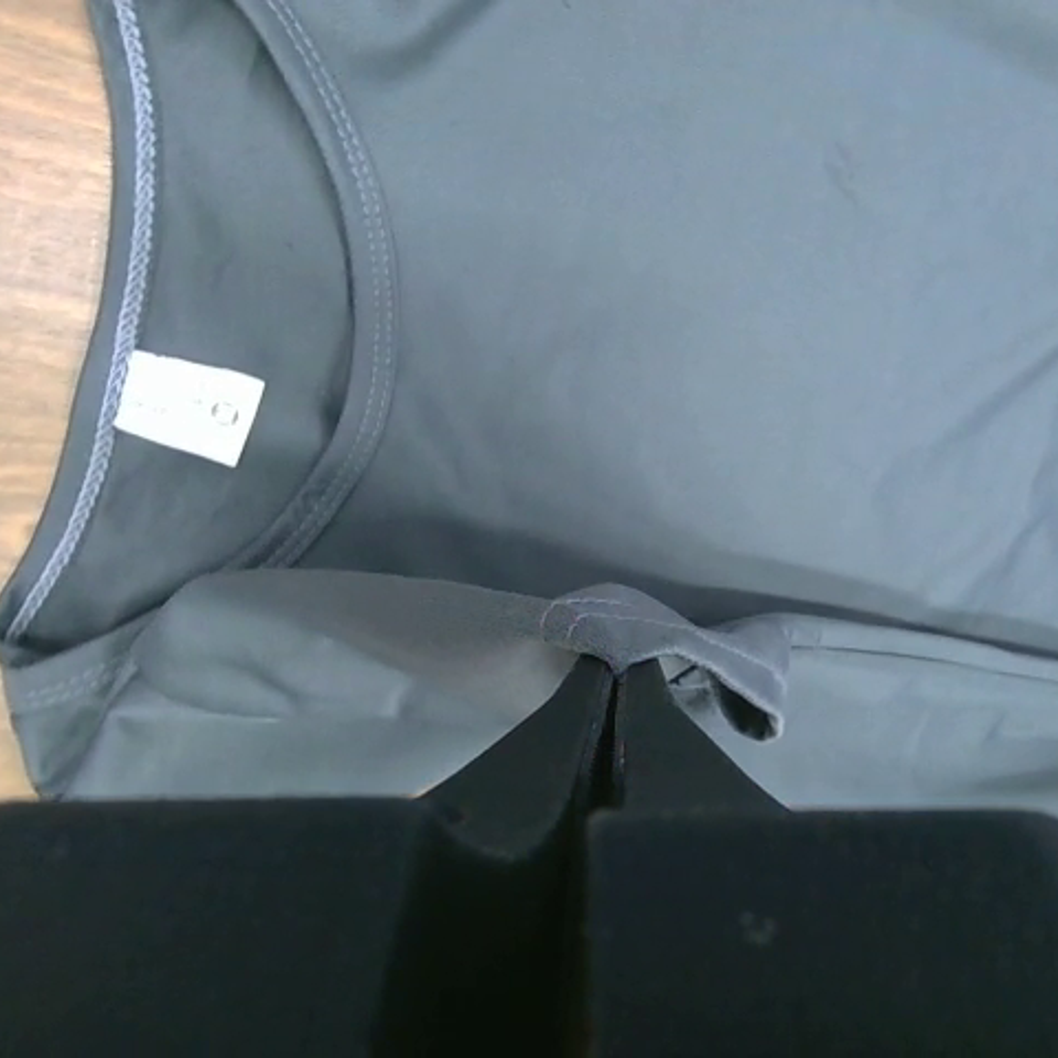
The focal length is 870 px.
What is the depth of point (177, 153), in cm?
21.2
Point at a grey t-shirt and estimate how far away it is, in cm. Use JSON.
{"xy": [893, 340], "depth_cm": 30.8}
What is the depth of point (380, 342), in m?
0.24
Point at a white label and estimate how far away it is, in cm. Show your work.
Position in the image: (197, 408)
Endpoints: (173, 448), (200, 364)
Size in the image = √((200 − 173)² + (448 − 364)²) = 88 px
Real size ≈ 2.3 cm
Depth = focal length × real size ÷ size in the image = 870 × 2.3 ÷ 88 = 22.7 cm
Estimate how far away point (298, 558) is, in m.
0.25
